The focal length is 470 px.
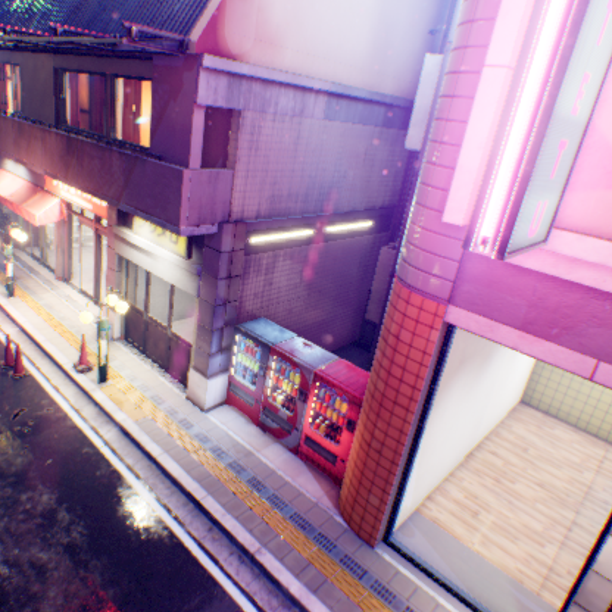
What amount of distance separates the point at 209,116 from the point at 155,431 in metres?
6.63

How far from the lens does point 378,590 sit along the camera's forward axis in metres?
7.52

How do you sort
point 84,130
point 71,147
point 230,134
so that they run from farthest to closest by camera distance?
point 84,130
point 71,147
point 230,134

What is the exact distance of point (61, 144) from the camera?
10843 millimetres

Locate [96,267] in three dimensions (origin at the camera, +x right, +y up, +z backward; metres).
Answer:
(-6.64, 1.23, -14.19)

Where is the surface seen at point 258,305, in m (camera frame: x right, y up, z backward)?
(-1.17, 0.03, -11.02)

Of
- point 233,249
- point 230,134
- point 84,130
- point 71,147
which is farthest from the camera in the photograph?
point 84,130

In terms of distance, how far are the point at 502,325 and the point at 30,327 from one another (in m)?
12.1

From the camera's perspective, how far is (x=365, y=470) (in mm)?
8006

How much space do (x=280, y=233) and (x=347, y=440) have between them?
4.69m

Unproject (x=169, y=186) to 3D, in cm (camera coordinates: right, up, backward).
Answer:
(-254, 222, -842)

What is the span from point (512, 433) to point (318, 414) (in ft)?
18.0

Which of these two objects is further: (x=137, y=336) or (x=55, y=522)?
(x=137, y=336)

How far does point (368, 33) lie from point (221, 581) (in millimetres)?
11160

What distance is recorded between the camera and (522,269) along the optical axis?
19.4ft

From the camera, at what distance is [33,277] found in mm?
15739

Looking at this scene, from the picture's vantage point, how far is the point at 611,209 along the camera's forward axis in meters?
5.22

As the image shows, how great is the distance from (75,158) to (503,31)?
9.24 metres

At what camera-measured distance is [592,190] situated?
528cm

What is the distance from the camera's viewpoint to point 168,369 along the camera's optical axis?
11707 millimetres

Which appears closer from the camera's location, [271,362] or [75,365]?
[271,362]

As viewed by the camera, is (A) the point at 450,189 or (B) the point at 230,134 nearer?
(A) the point at 450,189

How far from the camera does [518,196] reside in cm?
413
